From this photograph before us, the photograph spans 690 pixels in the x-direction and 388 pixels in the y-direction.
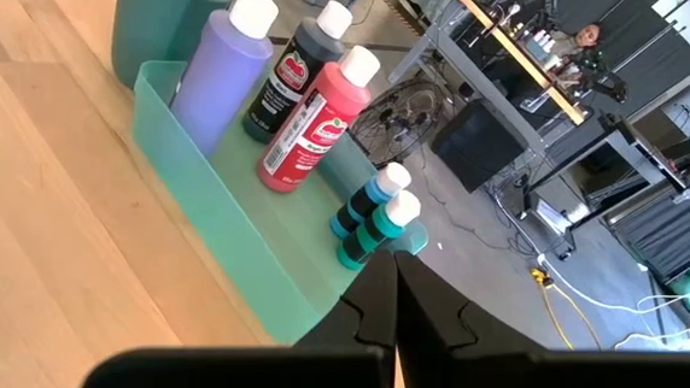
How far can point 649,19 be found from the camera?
379.5cm

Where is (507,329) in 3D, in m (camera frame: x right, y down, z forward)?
(0.027, 0.022, 0.063)

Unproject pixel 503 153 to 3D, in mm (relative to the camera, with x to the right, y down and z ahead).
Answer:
(1083, -275, 2630)

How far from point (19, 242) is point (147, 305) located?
8.5 centimetres

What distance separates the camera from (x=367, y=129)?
2037mm

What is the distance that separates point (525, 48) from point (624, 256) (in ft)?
8.991

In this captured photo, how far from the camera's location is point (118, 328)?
0.825 feet

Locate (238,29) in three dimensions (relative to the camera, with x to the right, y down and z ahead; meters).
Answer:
(-0.074, -0.115, 0.276)

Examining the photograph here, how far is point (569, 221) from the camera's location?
10.393 feet

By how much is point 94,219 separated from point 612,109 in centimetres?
357.4

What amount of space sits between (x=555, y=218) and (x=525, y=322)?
122.2 cm

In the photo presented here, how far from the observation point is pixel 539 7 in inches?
121.88

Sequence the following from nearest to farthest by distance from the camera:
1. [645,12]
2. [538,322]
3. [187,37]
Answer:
[187,37] → [538,322] → [645,12]

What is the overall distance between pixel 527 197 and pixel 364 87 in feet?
10.195

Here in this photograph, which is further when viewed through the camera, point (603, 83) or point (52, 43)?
point (603, 83)

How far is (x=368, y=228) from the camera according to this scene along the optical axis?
14.76 inches

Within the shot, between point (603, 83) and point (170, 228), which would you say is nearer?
point (170, 228)

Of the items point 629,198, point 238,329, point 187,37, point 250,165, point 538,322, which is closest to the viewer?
point 238,329

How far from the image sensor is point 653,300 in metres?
3.812

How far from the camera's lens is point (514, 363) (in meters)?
0.041

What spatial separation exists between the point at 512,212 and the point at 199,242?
2995 mm

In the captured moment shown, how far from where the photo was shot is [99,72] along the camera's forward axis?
1.214ft

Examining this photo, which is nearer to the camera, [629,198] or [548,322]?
[548,322]
